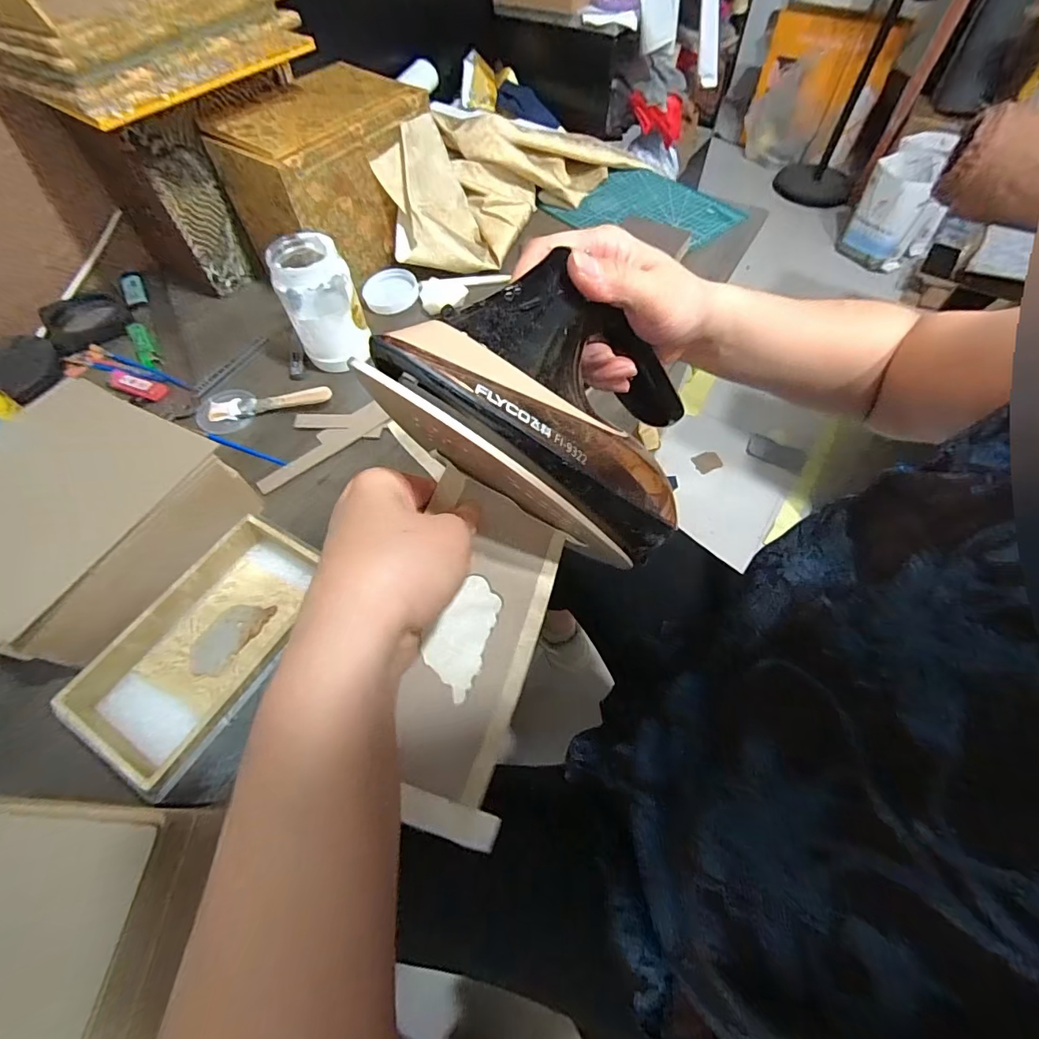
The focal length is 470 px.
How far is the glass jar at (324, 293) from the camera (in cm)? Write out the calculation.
Opposite edges: (283, 236), (348, 370)
True size ≈ 16.5 cm
Size in pixels = sqrt((348 - 283)^2 + (370 - 236)^2) = 149 px
Distance from the camera = focal length * true size / size in pixels = 470 * 16.5 / 149 = 52.0 cm
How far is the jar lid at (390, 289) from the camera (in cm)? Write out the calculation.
Opposite edges: (361, 292), (419, 292)
True size ≈ 7.7 cm
Size in pixels = 419 - 361 = 58 px
Distance from the camera = focal length * true size / size in pixels = 470 * 7.7 / 58 = 62.4 cm
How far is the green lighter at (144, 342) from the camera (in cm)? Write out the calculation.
Opposite edges: (135, 322), (154, 368)
True size ≈ 6.1 cm
Size in pixels = sqrt((154 - 135)^2 + (368 - 322)^2) = 50 px
Distance from the camera = focal length * true size / size in pixels = 470 * 6.1 / 50 = 57.3 cm
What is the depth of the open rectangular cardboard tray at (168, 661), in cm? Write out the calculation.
Opposite edges: (302, 543), (100, 760)
True size ≈ 21.8 cm
Size in pixels = sqrt((302 - 100)^2 + (760 - 543)^2) = 296 px
Distance from the camera = focal length * true size / size in pixels = 470 * 21.8 / 296 = 34.6 cm
